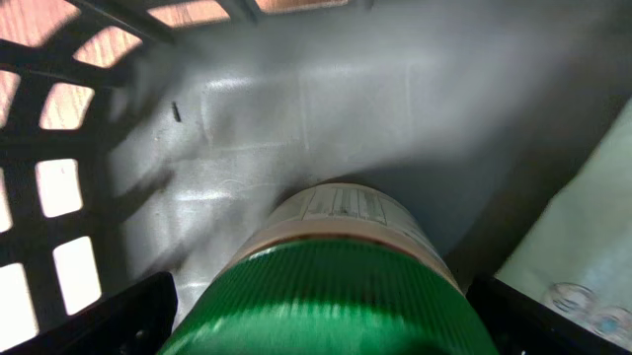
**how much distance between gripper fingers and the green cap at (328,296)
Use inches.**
~1.8 in

